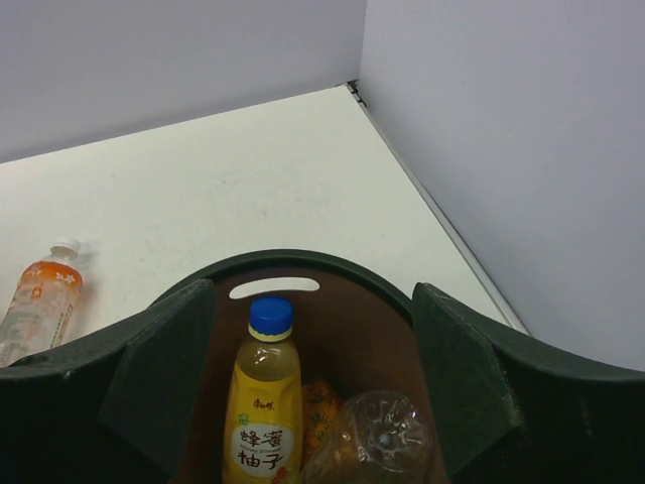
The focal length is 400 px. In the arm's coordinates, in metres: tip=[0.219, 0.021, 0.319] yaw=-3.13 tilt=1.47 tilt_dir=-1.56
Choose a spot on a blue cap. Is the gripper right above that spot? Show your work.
Blue cap: pixel (272, 313)
Going straight down, the gripper lands at: (315, 416)
Offset right in the image ≈ -0.028 m
Offset up in the image ≈ 0.043 m
Image right, in the arm's axes = (cos(yaw), sin(yaw)) = (cos(-3.13), sin(-3.13)) = (-1.000, -0.012)
Image up, in the arm's axes = (-sin(yaw), cos(yaw)) = (0.012, -1.000)
Move = offset right × image right + offset up × image up = -0.028 × (-1.000, -0.012) + 0.043 × (0.012, -1.000) = (0.029, -0.043) m
New position = tip + move = (0.219, 0.021) + (0.029, -0.043) = (0.248, -0.022) m
Length of the move = √(0.029² + (-0.043)²) = 0.052 m
Lined up (within 0.02 m)? 0.052 ≥ 0.02, so no
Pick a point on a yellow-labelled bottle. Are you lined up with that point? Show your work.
Yellow-labelled bottle: pixel (263, 429)
Going straight down, the gripper lands at: (315, 416)
Offset right in the image ≈ -0.037 m
Offset up in the image ≈ -0.020 m
Image right, in the arm's axes = (cos(yaw), sin(yaw)) = (cos(-3.13), sin(-3.13)) = (-1.000, -0.012)
Image up, in the arm's axes = (-sin(yaw), cos(yaw)) = (0.012, -1.000)
Move = offset right × image right + offset up × image up = -0.037 × (-1.000, -0.012) + (-0.020) × (0.012, -1.000) = (0.037, 0.020) m
New position = tip + move = (0.219, 0.021) + (0.037, 0.020) = (0.256, 0.041) m
Length of the move = √(0.037² + 0.020²) = 0.042 m
Lined up (within 0.02 m)? 0.042 ≥ 0.02, so no
